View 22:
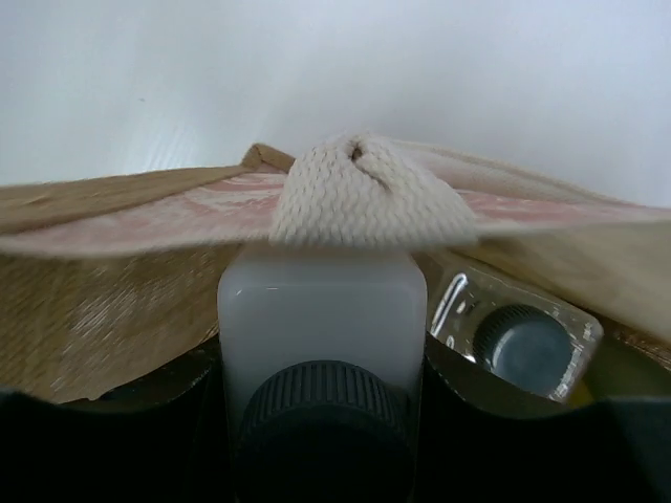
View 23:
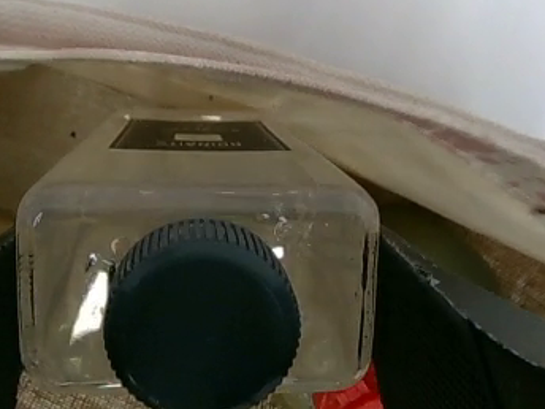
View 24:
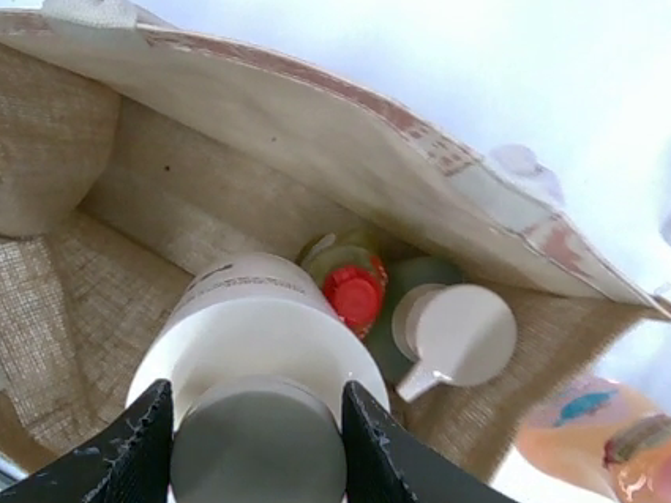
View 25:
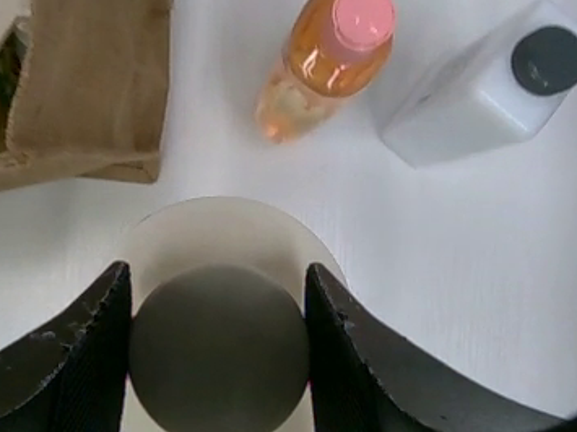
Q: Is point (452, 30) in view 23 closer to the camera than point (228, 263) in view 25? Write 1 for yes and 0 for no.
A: 0
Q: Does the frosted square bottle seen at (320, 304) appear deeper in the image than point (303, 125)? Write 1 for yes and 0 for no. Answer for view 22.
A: 0
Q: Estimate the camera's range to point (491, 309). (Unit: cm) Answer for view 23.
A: ~9.9 cm
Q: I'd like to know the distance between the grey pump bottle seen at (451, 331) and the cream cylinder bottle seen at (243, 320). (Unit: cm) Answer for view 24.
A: ~17.2 cm
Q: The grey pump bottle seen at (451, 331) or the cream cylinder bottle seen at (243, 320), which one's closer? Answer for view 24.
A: the cream cylinder bottle
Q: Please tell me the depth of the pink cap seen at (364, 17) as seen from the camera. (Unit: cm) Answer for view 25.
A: ~29.3 cm
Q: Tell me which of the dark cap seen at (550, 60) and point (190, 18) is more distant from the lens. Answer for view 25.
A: point (190, 18)
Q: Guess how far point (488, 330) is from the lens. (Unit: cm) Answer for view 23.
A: ~8.9 cm
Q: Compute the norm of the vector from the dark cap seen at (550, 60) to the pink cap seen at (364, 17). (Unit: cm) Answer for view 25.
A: ~11.1 cm
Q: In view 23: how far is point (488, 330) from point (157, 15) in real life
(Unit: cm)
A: ~33.1 cm
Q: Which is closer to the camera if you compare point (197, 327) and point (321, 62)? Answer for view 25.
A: point (197, 327)
